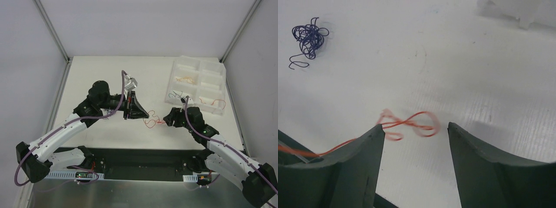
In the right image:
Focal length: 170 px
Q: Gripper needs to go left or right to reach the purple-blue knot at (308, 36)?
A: left
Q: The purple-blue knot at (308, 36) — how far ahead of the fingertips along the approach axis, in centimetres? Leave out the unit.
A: 26.5
